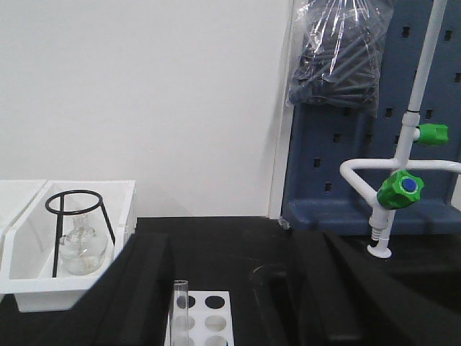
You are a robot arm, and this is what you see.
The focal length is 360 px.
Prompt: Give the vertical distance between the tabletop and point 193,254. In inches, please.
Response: 0.0 inches

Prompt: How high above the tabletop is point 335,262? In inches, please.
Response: 13.4 inches

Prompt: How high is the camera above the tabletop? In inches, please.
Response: 15.7 inches

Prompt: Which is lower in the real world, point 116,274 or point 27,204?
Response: Point 27,204

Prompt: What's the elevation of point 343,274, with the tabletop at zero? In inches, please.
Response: 13.4 inches

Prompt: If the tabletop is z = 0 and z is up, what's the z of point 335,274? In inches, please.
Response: 13.4 inches

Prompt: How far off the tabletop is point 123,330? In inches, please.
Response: 13.4 inches

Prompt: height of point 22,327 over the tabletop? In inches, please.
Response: 0.0 inches

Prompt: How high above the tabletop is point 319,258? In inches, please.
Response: 13.4 inches

